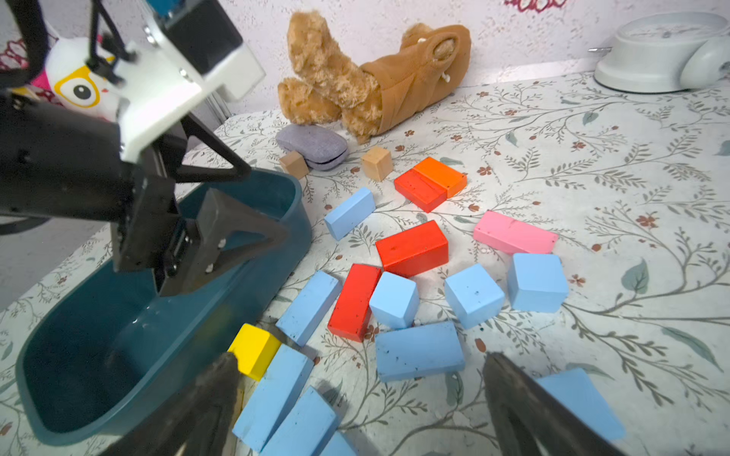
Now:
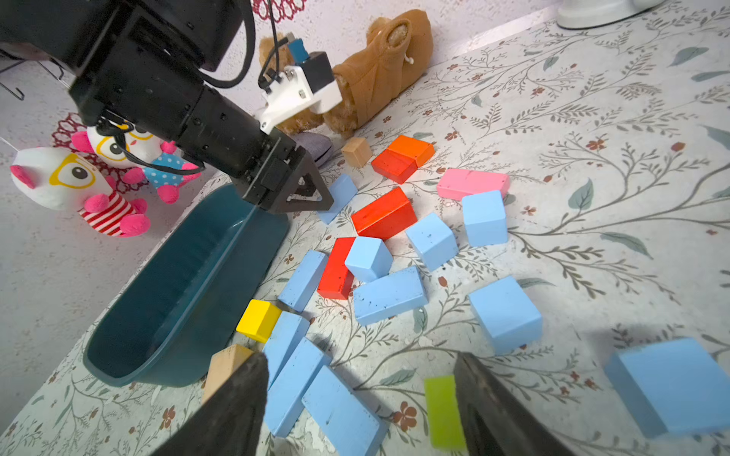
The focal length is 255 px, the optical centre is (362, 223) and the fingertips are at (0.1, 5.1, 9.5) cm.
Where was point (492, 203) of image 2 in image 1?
[551, 271]
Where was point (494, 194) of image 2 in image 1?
[551, 259]
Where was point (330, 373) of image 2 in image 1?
[341, 439]
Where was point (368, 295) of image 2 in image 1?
[395, 349]
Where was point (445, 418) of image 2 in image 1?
out of view
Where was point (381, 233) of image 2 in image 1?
[409, 270]
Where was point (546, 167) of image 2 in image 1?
[594, 233]
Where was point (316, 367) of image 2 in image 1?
[327, 432]
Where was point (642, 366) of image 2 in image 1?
out of view
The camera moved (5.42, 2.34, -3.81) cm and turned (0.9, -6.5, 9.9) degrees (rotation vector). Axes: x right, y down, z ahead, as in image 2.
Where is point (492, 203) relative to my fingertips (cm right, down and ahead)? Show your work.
Same point in image 1: (551, 271)
Lens distortion: small
Without the rotation = (551, 271) rotated by (-0.9, 6.5, -9.9) degrees = (607, 241)
Parallax in x = 607 − 492 = 115 px
Pixels from centre = 607 − 362 = 245 px
Depth = (focal length × move right − pixels from centre × move ahead) ÷ parallax = (255 × 5.42 − 245 × (-3.81)) ÷ 115 = (1382.1 − (-933.45)) ÷ 115 = 2315.55 ÷ 115 = 20.1 cm
Right of the camera ≈ 10.3 cm
Down from the camera ≈ -1.4 cm
Offset = (right, down, depth) − fingertips = (10.3, -1.4, 20.1) − (0.1, 5.1, 9.5) = (10.2, -6.5, 10.6) cm
Would the fingertips close on that exact spot? no
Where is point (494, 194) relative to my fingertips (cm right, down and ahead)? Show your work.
Same point in image 1: (551, 259)
Lens distortion: small
Without the rotation = (551, 259) rotated by (-0.9, 6.5, -9.9) degrees = (605, 228)
Parallax in x = 605 − 494 = 111 px
Pixels from centre = 605 − 362 = 243 px
Depth = (focal length × move right − pixels from centre × move ahead) ÷ parallax = (255 × 5.42 − 243 × (-3.81)) ÷ 111 = (1382.1 − (-925.83)) ÷ 111 = 2307.93 ÷ 111 = 20.8 cm
Right of the camera ≈ 10.8 cm
Down from the camera ≈ -2.2 cm
Offset = (right, down, depth) − fingertips = (10.8, -2.2, 20.8) − (0.1, 5.1, 9.5) = (10.7, -7.3, 11.3) cm
Would the fingertips close on that exact spot? no
